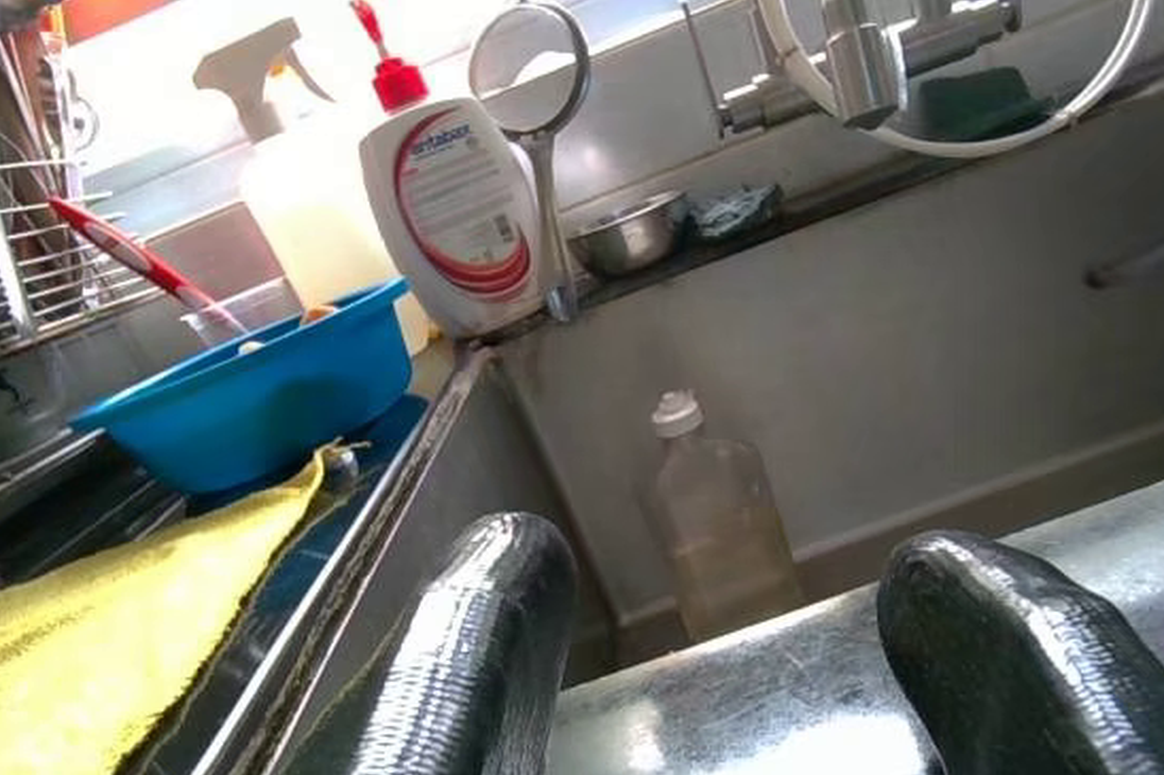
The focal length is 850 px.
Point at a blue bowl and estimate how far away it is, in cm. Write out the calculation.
Position in the image: (228, 417)
Opposite edges: (132, 453), (404, 348)
Size in the image = sqrt((404 - 132)**2 + (453 - 348)**2) = 292 px
True size ~ 13.4 cm
Distance from the camera = focal length * true size / size in the image = 850 * 13.4 / 292 = 39.0 cm
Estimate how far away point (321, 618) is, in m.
0.24
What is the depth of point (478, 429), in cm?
45.4
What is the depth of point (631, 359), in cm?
57.1
